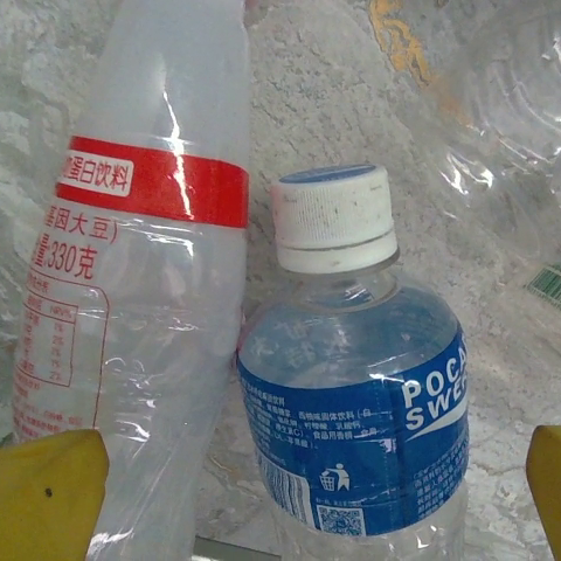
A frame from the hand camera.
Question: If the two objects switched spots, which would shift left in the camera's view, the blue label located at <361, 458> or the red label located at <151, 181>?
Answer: the blue label

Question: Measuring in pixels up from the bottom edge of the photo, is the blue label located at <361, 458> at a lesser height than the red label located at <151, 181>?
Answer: yes

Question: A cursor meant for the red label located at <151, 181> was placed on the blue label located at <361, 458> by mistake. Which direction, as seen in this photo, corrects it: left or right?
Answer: left

